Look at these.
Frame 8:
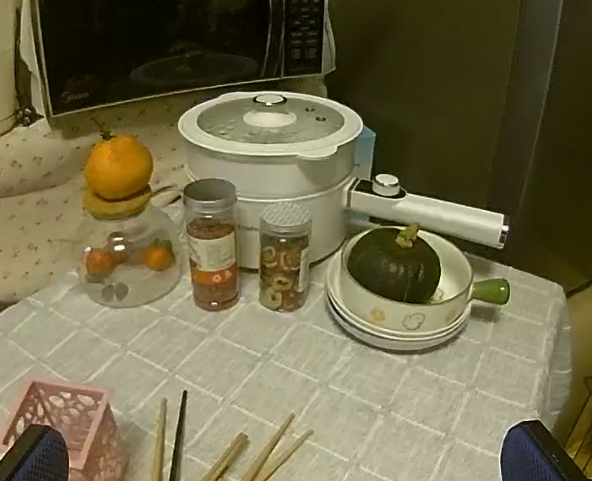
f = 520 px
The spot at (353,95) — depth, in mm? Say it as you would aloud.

One thousand one hundred two millimetres.

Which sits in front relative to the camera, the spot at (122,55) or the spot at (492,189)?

The spot at (122,55).

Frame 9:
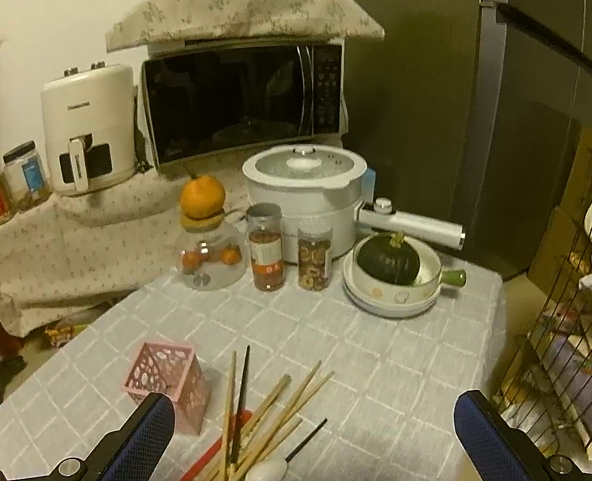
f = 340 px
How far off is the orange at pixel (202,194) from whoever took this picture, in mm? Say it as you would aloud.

Five hundred forty-eight millimetres.

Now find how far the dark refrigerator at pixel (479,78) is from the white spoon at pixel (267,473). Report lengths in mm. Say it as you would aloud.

Seven hundred ninety-nine millimetres.

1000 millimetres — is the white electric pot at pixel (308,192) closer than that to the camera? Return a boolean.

True

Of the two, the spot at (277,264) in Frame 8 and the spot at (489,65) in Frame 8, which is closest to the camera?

The spot at (277,264) in Frame 8.

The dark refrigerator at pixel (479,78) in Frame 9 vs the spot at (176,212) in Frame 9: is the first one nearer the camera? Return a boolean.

True

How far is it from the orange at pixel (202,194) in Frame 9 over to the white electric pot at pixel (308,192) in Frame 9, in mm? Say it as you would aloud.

One hundred seventy-six millimetres.

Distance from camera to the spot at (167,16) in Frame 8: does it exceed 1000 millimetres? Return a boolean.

False

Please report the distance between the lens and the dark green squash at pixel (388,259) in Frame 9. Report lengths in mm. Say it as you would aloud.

Five hundred two millimetres.

